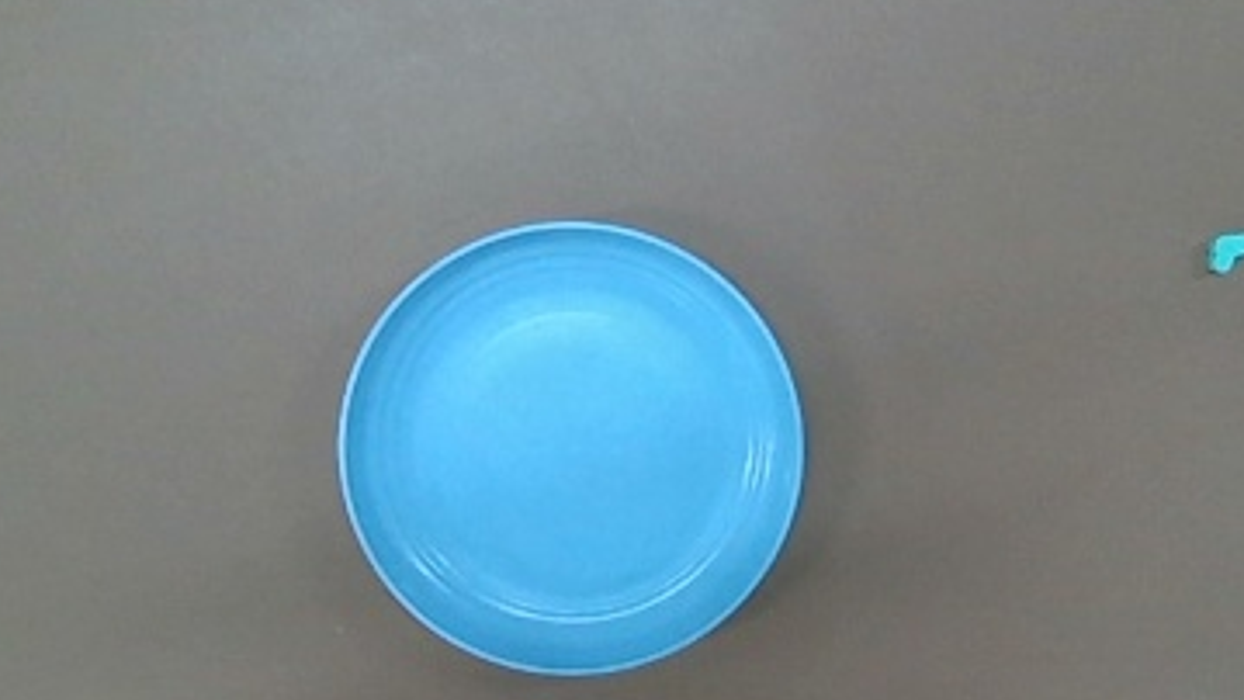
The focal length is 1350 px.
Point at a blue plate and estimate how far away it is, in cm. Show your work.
Pixel: (570, 407)
Opposite edges: (341, 448), (802, 448)
Size in the image = 802 - 341 = 461 px
Real size ≈ 19.7 cm
Distance from the camera = focal length × real size / size in the image = 1350 × 19.7 / 461 = 57.7 cm
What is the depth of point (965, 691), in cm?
63.6
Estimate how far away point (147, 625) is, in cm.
59.9
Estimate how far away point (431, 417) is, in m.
0.58
